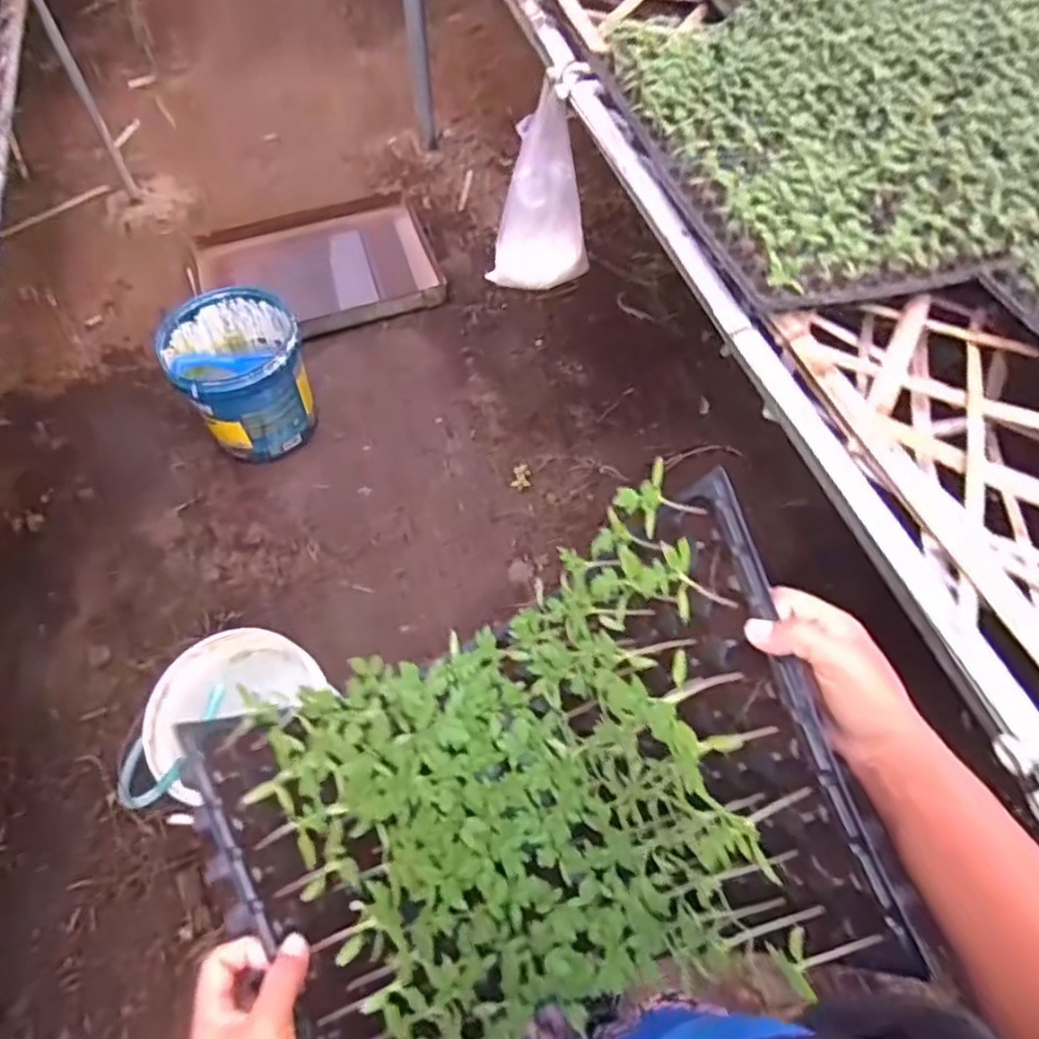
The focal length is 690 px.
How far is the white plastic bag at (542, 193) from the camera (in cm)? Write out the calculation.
Endpoints: (568, 67), (520, 289)
Physical size ≈ 44.6 cm
Size in pixels = √((568 − 520)² + (289 − 67)²) = 227 px
Depth = focal length × physical size / size in pixels = 690 × 44.6 / 227 = 135.6 cm
